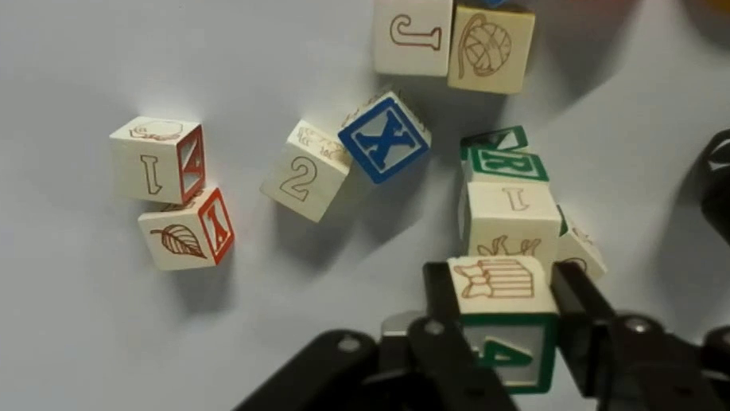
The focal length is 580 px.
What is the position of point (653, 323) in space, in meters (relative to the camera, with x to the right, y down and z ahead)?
(0.064, 0.026, 0.124)

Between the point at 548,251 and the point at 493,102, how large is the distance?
0.310ft

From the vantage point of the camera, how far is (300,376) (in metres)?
0.108

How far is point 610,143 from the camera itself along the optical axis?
0.266 meters

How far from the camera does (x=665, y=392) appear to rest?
0.093m

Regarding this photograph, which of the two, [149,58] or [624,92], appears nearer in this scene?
[624,92]

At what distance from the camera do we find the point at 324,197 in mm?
262

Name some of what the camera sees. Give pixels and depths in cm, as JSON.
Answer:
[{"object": "pale wooden cube", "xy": [514, 350], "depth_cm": 15.7}]

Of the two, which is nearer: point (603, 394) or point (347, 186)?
point (603, 394)

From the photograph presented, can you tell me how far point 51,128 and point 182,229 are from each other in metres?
0.087

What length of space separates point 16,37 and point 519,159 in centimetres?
23.4

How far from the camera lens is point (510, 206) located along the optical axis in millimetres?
196

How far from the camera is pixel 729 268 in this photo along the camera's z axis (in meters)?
0.287

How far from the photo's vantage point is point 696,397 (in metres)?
0.091

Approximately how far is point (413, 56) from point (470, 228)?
76 millimetres

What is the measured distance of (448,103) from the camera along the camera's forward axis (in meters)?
0.267

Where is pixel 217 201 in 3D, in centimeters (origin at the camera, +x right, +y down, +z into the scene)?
(-7.3, -0.2, 29.6)
